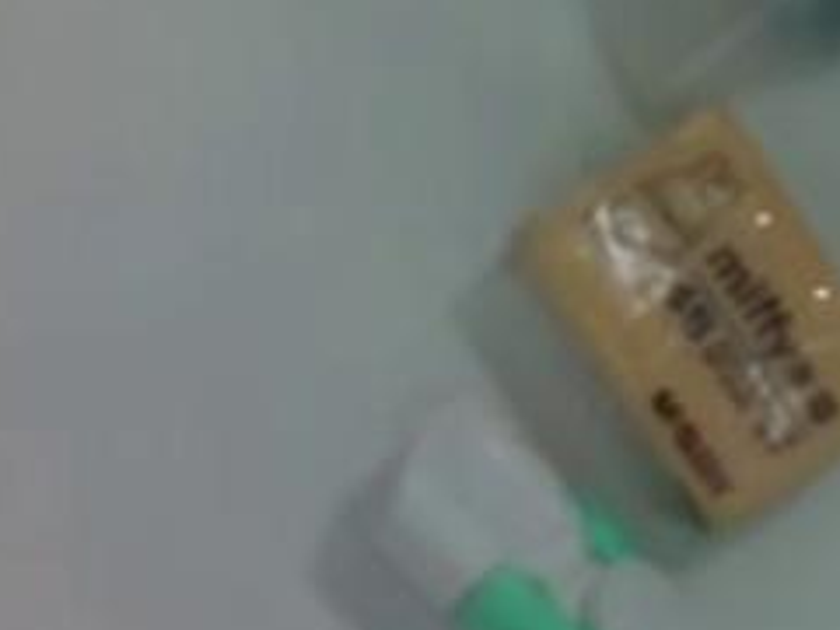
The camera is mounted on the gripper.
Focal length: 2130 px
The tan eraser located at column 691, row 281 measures 0.021 m across.
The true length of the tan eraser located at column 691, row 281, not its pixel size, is 0.031 m.
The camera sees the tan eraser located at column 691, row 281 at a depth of 0.184 m.
